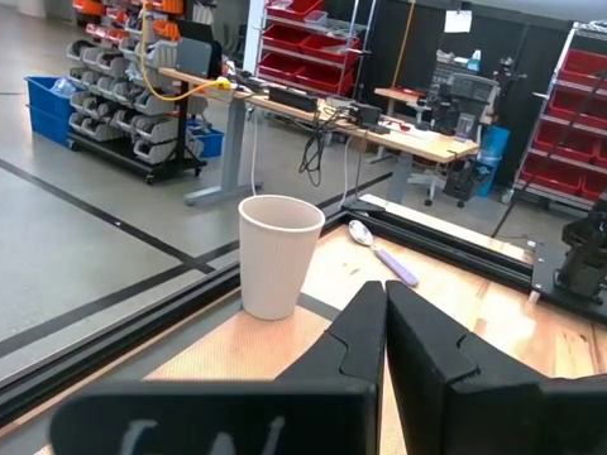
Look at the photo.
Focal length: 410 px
If the gripper moves 0.4 m in the direction it points, is it still short of the paper cup, or not? Reply YES or NO. Answer: NO
Relative to where the hand is now, is the paper cup left or right? Answer in a sentence. Answer: To grasp the paper cup, the jaws have to slide left.
